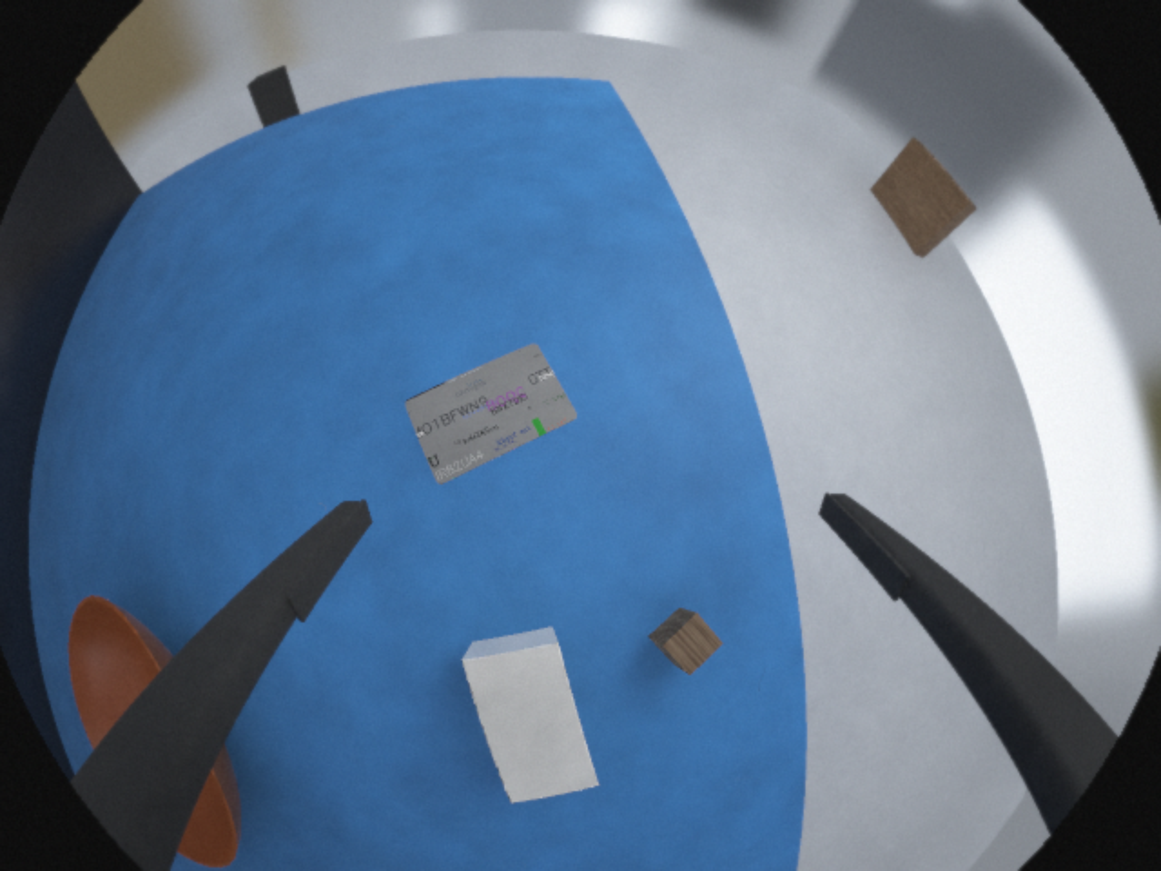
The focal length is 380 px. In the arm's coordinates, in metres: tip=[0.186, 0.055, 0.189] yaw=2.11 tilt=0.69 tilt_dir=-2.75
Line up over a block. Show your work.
Block: at (686, 639)
Spot straight below the gripper: (558, 537)
Offset right in the image ~ 0.060 m
Offset up in the image ~ -0.053 m
Image right, in the arm's axes = (cos(yaw), sin(yaw)) = (cos(2.11), sin(2.11)) = (-0.513, 0.858)
Image up, in the arm's axes = (-sin(yaw), cos(yaw)) = (-0.858, -0.513)
Move = offset right * image right + offset up * image up = 0.060 * (-0.513, 0.858) + (-0.053) * (-0.858, -0.513) = (0.015, 0.079) m
Target = tip + move = (0.186, 0.055) + (0.015, 0.079) = (0.201, 0.134) m
Distance to move = sqrt(0.015**2 + 0.079**2) = 0.080 m
Lined up before the move (within 0.02 m)? 0.080 >= 0.02, so no
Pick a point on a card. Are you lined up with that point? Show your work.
Card: at (488, 412)
Spot straight below the gripper: (558, 537)
Offset right in the image ~ -0.039 m
Offset up in the image ~ 0.068 m
Image right, in the arm's axes = (cos(yaw), sin(yaw)) = (cos(2.11), sin(2.11)) = (-0.513, 0.858)
Image up, in the arm's axes = (-sin(yaw), cos(yaw)) = (-0.858, -0.513)
Move = offset right * image right + offset up * image up = -0.039 * (-0.513, 0.858) + 0.068 * (-0.858, -0.513) = (-0.038, -0.068) m
Target = tip + move = (0.186, 0.055) + (-0.038, -0.068) = (0.148, -0.013) m
Distance to move = sqrt((-0.038)**2 + (-0.068)**2) = 0.078 m
Lined up (within 0.02 m)? 0.078 >= 0.02, so no
